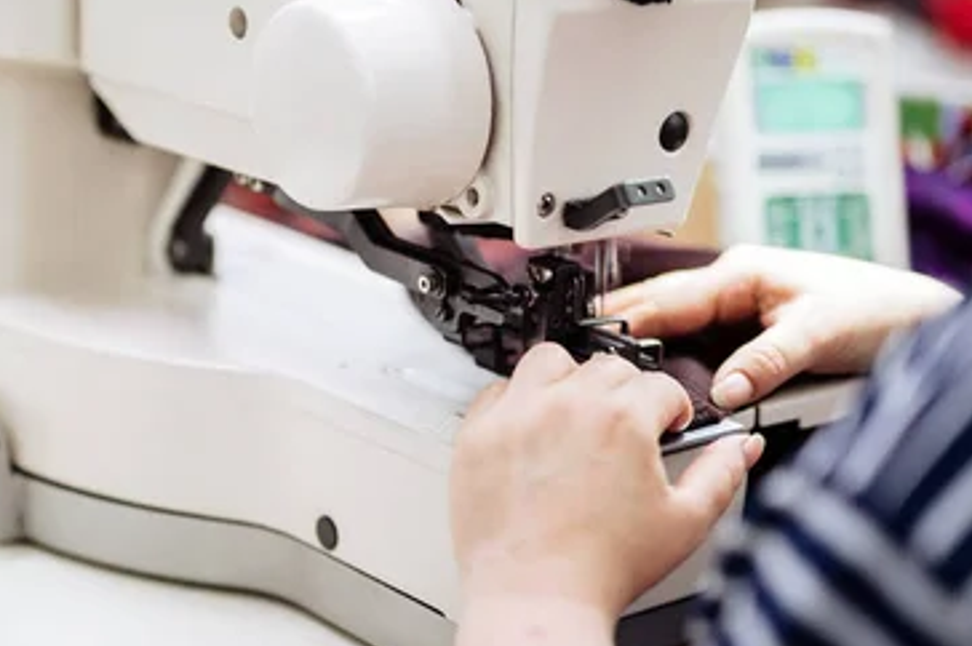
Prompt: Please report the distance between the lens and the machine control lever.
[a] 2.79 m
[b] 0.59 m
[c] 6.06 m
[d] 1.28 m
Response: d

